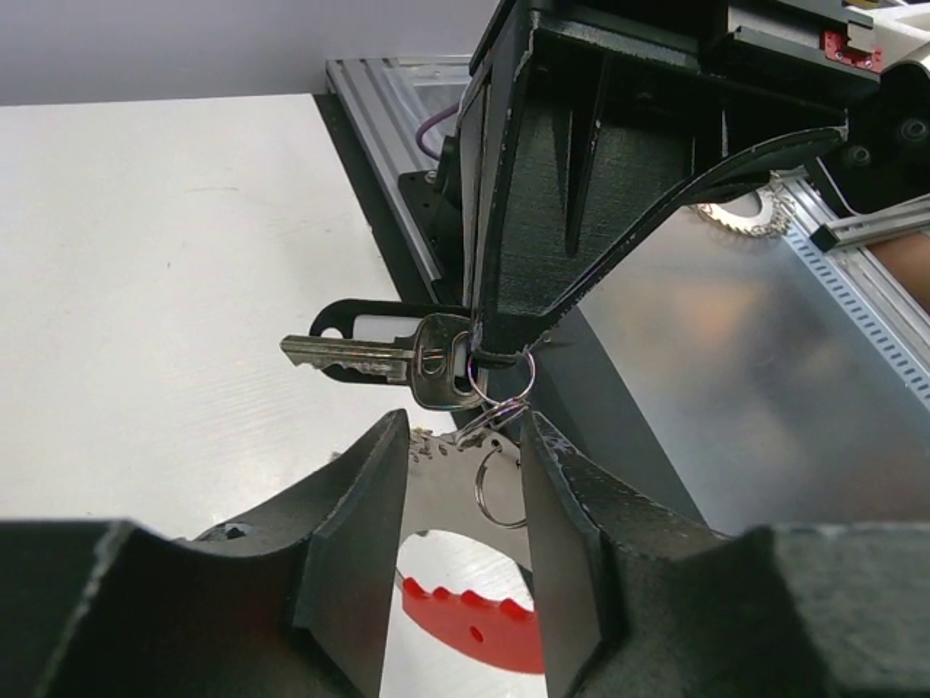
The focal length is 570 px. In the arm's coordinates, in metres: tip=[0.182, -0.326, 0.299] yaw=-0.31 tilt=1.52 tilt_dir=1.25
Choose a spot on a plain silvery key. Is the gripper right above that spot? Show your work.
Plain silvery key: pixel (425, 362)
Where the gripper would land: (451, 445)
Gap right in the picture ≈ -0.012 m
Gap up in the picture ≈ 0.010 m
Picture right, in the arm's axes = (cos(yaw), sin(yaw)) = (cos(-0.31), sin(-0.31)) = (0.952, -0.305)
Picture up, in the arm's axes = (-sin(yaw), cos(yaw)) = (0.305, 0.952)
Move = gap right * picture right + gap up * picture up = -0.012 * (0.952, -0.305) + 0.010 * (0.305, 0.952) = (-0.008, 0.013) m
New position = tip + move = (0.182, -0.326) + (-0.008, 0.013) = (0.174, -0.313) m
Length of the move = sqrt((-0.008)^2 + 0.013^2) = 0.015 m
Lined up (within 0.02 m)? 0.015 < 0.02, so yes
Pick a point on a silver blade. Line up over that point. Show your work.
Silver blade: pixel (369, 356)
Where the gripper would land: (451, 445)
Gap right in the picture ≈ -0.026 m
Gap up in the picture ≈ 0.012 m
Picture right, in the arm's axes = (cos(yaw), sin(yaw)) = (cos(-0.31), sin(-0.31)) = (0.952, -0.305)
Picture up, in the arm's axes = (-sin(yaw), cos(yaw)) = (0.305, 0.952)
Move = gap right * picture right + gap up * picture up = -0.026 * (0.952, -0.305) + 0.012 * (0.305, 0.952) = (-0.021, 0.019) m
New position = tip + move = (0.182, -0.326) + (-0.021, 0.019) = (0.161, -0.307) m
Length of the move = sqrt((-0.021)^2 + 0.019^2) = 0.028 m
Already lined up (within 0.02 m)? 0.028 >= 0.02, so no
